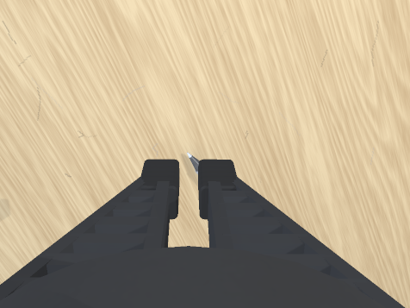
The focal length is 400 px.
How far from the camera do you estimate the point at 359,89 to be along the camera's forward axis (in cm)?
22.1

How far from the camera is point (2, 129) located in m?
0.223

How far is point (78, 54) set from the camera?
0.207m

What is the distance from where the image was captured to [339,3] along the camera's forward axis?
0.201 m

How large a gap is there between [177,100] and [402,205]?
155 millimetres

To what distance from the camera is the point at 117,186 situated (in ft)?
0.795

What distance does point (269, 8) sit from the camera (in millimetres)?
201

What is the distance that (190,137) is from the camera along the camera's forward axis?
230mm

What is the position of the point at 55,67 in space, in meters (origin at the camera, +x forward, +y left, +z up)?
(0.209, 0.080, 0.046)

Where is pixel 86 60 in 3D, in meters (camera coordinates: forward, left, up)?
(0.208, 0.063, 0.050)

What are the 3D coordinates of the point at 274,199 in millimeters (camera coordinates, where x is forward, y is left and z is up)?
(250, -43, -27)

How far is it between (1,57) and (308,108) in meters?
0.169

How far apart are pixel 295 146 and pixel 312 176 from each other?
2.3cm

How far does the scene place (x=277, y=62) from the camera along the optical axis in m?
0.213

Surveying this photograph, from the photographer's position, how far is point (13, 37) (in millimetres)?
202

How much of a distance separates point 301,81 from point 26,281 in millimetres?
185
